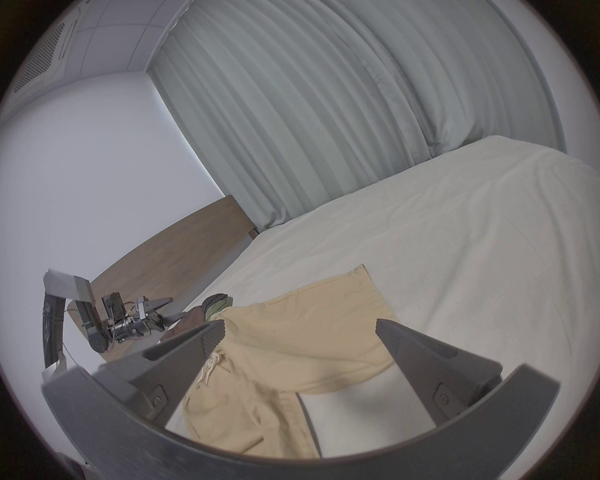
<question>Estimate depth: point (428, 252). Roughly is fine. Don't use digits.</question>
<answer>twenty-seven centimetres</answer>
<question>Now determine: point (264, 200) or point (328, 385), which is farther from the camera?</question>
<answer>point (264, 200)</answer>
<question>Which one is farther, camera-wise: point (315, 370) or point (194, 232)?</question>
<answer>point (194, 232)</answer>
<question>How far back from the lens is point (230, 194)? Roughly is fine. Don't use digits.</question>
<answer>one hundred forty centimetres</answer>
